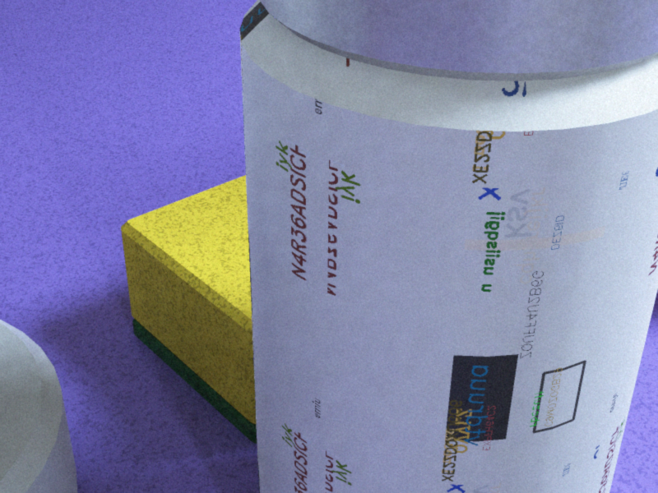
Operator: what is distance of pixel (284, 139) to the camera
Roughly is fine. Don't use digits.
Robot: fifteen centimetres
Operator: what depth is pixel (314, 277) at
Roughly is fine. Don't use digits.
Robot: sixteen centimetres
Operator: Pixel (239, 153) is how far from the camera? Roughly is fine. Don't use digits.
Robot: forty centimetres
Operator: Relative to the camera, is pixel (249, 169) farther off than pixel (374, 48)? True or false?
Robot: true
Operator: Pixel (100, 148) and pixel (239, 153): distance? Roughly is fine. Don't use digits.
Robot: six centimetres
